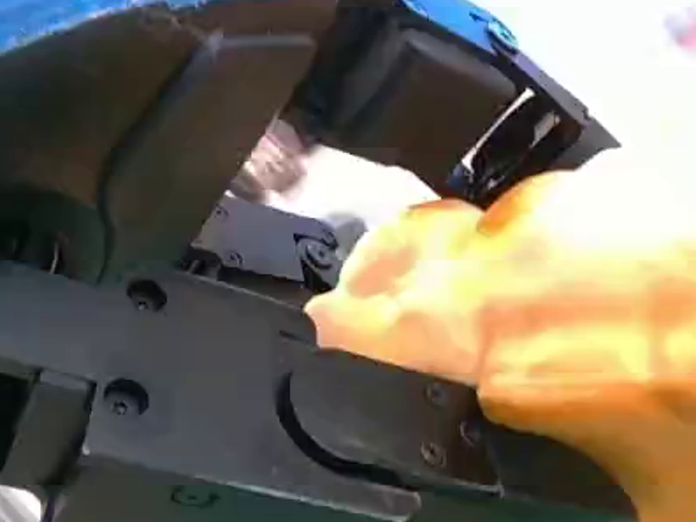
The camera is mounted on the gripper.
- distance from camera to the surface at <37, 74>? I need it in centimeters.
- 5.5 cm
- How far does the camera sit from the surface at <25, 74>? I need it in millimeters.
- 55 mm
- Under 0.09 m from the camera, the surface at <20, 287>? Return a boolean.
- true
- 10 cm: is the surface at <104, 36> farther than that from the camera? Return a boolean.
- false
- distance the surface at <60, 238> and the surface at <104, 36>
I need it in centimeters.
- 2.2 cm
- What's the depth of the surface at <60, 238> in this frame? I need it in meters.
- 0.069 m
